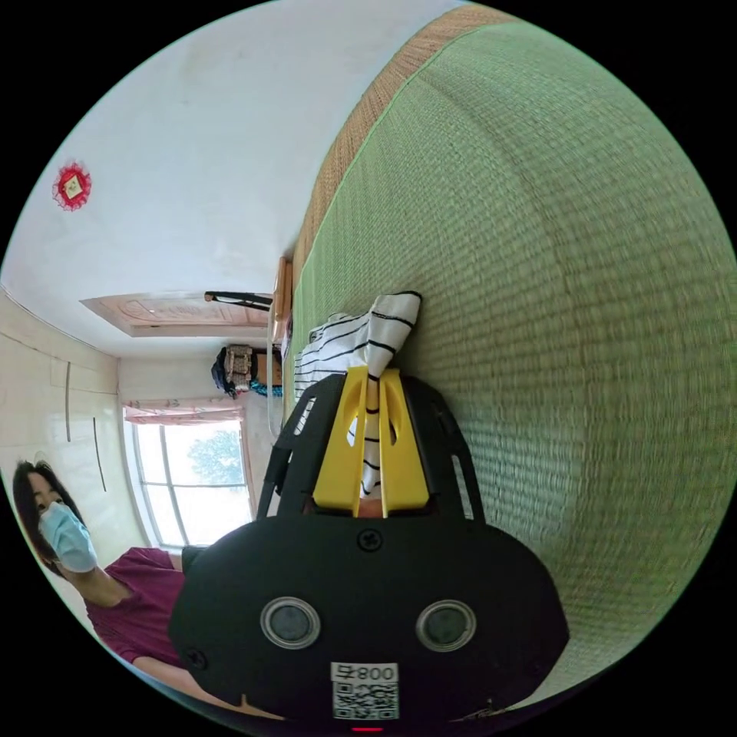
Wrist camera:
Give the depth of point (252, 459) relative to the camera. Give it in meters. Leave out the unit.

3.11

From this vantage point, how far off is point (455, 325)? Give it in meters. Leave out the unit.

0.14

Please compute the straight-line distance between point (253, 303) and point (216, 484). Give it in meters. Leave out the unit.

3.40

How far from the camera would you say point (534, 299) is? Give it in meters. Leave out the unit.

0.09

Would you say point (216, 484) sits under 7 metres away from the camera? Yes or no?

Yes.

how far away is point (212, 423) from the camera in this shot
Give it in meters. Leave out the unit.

2.86

